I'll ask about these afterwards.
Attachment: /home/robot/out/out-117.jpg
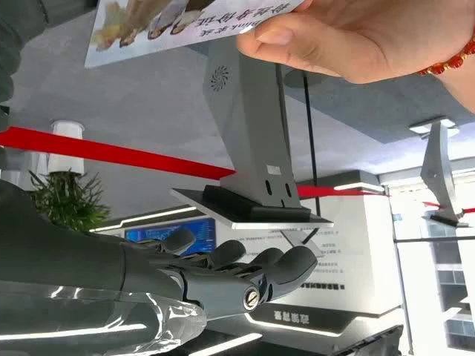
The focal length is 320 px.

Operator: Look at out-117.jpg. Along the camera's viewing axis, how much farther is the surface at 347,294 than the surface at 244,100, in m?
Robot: 4.12 m
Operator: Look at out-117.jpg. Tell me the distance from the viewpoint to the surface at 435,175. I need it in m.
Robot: 3.28 m
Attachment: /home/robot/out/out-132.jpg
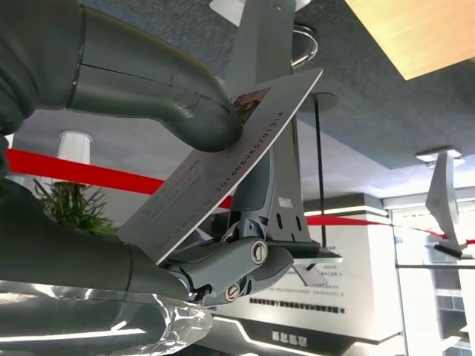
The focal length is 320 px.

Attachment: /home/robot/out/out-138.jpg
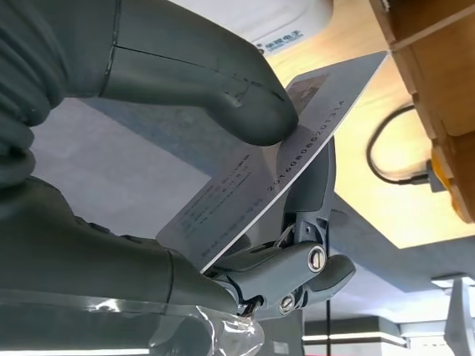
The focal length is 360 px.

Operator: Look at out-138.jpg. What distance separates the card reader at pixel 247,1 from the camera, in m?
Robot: 0.21 m
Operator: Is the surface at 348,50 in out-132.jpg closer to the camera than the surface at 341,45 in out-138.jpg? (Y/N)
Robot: N
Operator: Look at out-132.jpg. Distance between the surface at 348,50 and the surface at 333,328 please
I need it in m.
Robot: 4.68 m
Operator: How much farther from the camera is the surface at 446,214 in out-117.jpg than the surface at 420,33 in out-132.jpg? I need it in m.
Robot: 2.65 m
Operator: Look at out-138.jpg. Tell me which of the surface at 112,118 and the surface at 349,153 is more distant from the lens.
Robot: The surface at 112,118
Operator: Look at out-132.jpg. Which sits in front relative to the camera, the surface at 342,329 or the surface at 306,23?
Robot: The surface at 306,23
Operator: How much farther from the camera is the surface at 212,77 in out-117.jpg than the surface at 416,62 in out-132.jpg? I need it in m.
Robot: 0.71 m
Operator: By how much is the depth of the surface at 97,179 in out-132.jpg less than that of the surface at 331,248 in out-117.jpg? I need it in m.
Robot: 4.71 m
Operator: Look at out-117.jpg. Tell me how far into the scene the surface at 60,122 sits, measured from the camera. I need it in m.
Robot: 2.69 m
